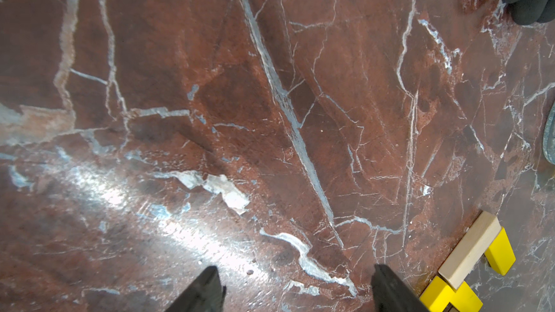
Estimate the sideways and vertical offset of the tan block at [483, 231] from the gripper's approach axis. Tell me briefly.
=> It's 0.216 m right and 0.099 m down.
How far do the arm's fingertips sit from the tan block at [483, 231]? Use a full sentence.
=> The tan block at [483, 231] lies roughly 0.267 m from the fingertips.
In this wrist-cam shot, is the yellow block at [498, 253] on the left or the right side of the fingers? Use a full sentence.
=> To reach the yellow block at [498, 253], the hand has to go right.
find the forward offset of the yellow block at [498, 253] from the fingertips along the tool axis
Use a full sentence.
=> Projected onto the approach axis, the distance from the fingertips to the yellow block at [498, 253] comes to 0.131 m.
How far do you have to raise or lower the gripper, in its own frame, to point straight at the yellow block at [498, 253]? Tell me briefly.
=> Shift 0.145 m down.
